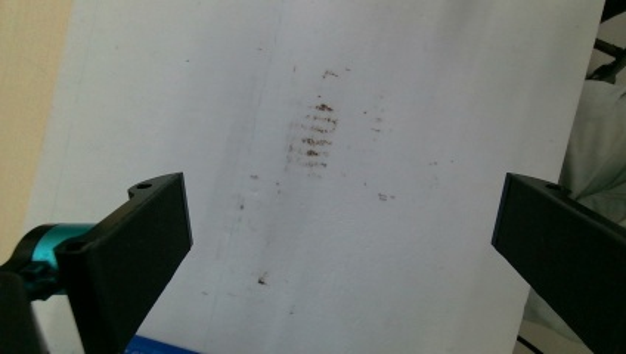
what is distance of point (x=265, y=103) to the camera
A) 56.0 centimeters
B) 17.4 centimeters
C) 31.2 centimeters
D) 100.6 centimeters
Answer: C)
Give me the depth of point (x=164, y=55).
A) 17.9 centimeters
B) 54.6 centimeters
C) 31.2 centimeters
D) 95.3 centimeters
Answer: C)
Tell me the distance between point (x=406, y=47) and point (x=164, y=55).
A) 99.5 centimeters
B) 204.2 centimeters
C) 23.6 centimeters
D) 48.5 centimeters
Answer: C)
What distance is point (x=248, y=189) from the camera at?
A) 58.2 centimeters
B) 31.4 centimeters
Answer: B)
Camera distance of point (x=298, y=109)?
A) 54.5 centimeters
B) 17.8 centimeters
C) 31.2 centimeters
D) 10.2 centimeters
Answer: C)
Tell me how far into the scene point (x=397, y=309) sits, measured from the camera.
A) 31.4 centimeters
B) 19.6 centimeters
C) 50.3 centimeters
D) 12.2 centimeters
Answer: A)
